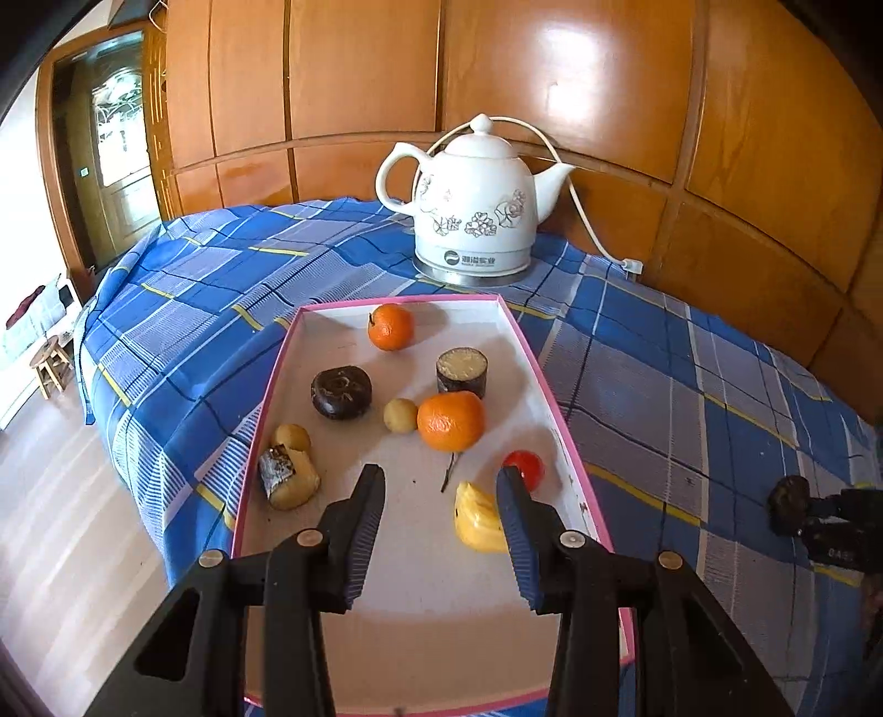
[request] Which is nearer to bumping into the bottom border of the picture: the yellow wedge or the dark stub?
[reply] the yellow wedge
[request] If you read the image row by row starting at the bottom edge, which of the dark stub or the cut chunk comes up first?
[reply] the cut chunk
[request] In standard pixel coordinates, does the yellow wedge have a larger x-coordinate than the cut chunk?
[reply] yes
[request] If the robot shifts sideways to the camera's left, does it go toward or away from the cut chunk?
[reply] toward
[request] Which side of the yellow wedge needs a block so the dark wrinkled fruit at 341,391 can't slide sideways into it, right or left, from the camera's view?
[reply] left
